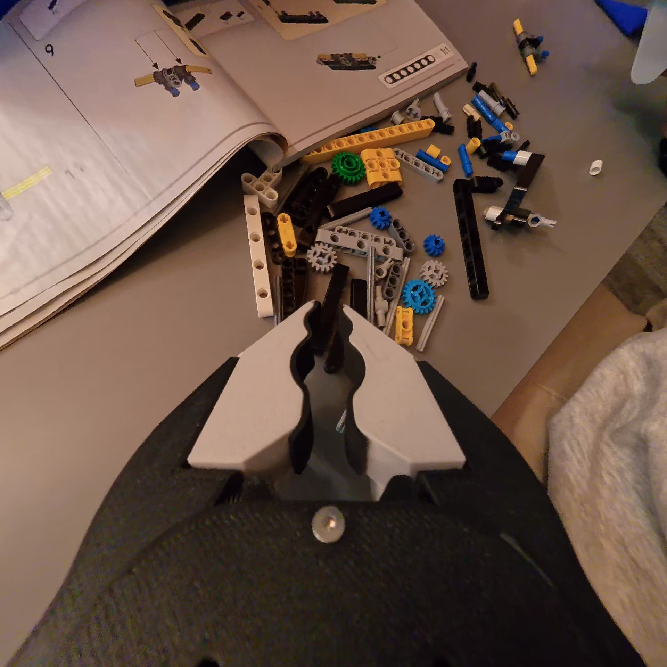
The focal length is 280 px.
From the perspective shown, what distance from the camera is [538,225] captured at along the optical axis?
20.9cm

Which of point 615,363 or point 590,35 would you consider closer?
point 615,363

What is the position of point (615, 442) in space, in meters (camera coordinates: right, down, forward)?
(0.168, 0.065, 0.167)

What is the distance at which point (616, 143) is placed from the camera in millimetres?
250

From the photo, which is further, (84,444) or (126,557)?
(84,444)

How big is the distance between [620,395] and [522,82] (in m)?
0.262

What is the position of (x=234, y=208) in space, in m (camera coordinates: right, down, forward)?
(-0.057, -0.072, 0.161)

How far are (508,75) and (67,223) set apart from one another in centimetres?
33.7

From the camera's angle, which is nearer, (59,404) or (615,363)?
(59,404)

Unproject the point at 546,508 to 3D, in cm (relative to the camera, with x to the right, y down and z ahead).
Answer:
(4.3, 3.5, 5.6)

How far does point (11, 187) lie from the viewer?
0.434 feet

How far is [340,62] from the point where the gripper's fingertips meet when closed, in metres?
0.177

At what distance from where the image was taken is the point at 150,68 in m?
0.135

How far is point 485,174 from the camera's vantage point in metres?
0.208

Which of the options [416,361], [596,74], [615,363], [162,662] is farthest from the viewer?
[596,74]

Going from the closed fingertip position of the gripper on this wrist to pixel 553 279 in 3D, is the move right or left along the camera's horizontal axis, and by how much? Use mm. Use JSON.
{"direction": "right", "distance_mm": 158}

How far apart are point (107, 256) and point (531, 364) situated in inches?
9.76

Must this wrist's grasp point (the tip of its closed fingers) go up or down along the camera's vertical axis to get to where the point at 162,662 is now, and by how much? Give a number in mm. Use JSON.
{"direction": "down", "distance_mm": 57}

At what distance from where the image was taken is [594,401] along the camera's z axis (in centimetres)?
16.8

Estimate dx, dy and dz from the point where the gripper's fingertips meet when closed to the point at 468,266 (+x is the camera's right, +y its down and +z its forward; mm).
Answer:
(89, -29, 32)

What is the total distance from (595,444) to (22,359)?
0.981 ft

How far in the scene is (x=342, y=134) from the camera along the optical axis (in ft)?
0.592

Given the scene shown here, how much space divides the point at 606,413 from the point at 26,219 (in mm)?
324

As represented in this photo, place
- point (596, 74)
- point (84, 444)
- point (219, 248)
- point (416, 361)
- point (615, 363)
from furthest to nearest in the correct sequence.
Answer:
point (596, 74)
point (615, 363)
point (219, 248)
point (84, 444)
point (416, 361)

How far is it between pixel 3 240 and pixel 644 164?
46.2 cm

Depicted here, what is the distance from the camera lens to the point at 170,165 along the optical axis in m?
0.133

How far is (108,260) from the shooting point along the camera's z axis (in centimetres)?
13.3
